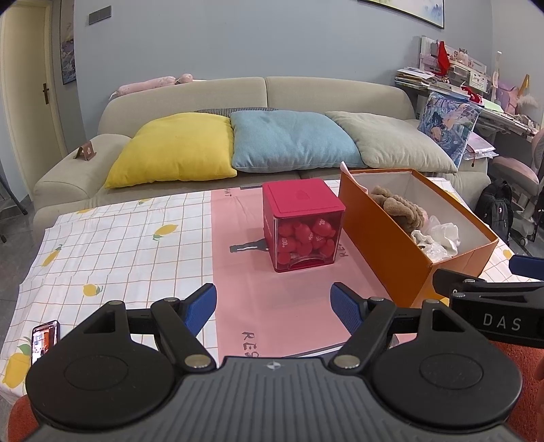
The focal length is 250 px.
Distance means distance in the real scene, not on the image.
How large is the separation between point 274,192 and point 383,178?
292 millimetres

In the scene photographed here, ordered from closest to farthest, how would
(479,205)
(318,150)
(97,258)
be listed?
(97,258) → (318,150) → (479,205)

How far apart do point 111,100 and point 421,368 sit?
1.70 m

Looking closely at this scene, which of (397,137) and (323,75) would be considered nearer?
(397,137)

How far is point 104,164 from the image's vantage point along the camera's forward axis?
34.69 inches

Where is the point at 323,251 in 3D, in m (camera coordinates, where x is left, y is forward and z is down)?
(-0.089, 0.452, 0.044)

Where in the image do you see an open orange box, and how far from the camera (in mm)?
(380, 245), 417 mm

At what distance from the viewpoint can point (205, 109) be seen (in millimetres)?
1138

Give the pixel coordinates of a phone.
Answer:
[44,340]

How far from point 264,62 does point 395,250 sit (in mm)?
1432

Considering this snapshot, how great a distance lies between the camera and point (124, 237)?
52.9 cm

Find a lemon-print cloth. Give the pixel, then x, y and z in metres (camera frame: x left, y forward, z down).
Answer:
(112, 245), at (0.378, 0.505, 0.041)

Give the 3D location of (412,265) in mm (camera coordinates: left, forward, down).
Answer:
(-207, 334, 56)

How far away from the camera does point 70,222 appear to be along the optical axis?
57.9cm

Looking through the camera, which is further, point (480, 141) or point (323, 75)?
point (323, 75)

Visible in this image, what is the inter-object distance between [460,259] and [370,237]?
0.575 ft

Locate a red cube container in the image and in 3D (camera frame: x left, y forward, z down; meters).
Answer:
[302,224], at (-0.047, 0.412, -0.004)

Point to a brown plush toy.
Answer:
(397, 206)

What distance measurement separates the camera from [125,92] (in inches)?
47.13

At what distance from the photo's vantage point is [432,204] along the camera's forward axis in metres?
0.51

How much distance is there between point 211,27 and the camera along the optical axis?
112.9cm

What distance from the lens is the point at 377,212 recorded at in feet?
1.35
